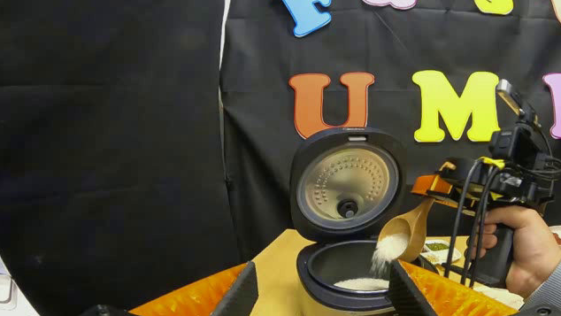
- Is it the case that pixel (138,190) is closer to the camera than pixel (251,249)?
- Yes
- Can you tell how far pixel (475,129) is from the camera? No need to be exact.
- Somewhere near 0.79 metres.
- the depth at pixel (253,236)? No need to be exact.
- Depth: 1.10 metres.
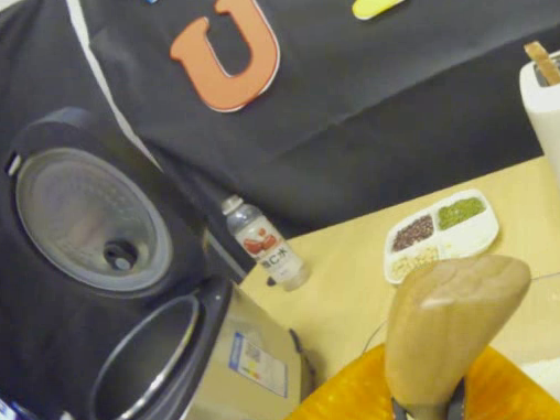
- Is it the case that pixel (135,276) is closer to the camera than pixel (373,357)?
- No
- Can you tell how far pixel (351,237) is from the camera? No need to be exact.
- Somewhere near 0.65 metres.
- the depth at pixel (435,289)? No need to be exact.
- Depth: 0.08 metres.
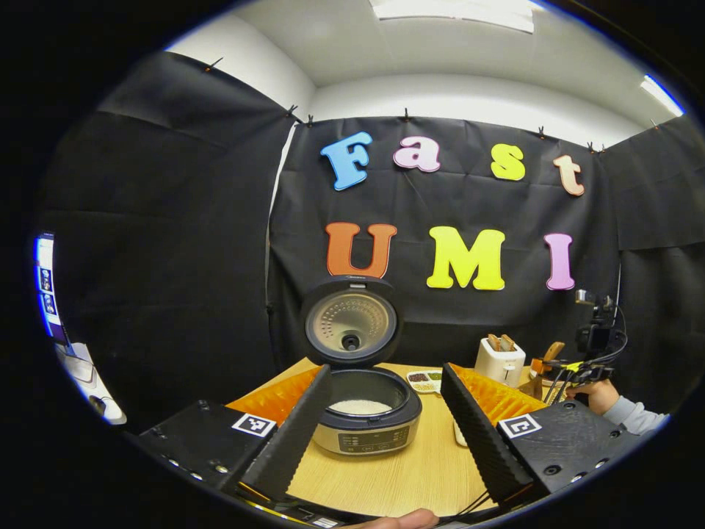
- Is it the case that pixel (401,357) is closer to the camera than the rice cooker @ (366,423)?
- No
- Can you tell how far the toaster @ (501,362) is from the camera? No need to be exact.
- Somewhere near 0.49 metres.
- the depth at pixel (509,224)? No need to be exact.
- Depth: 0.80 metres.
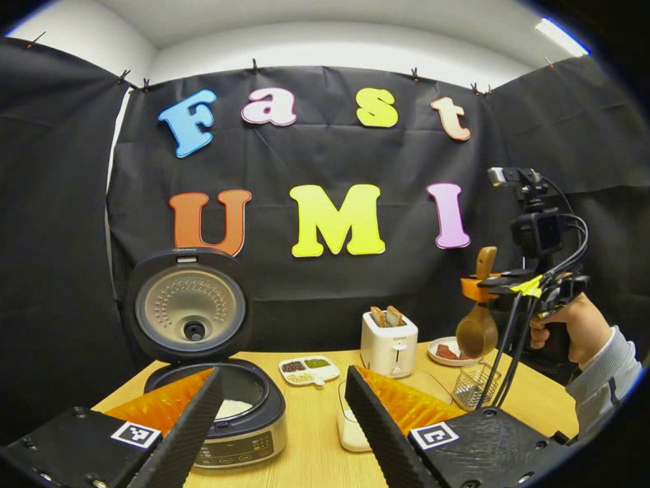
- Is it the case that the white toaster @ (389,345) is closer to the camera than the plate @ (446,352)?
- Yes
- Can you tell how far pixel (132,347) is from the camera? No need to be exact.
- Somewhere near 0.75 metres.
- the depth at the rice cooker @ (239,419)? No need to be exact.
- Depth: 0.26 metres.
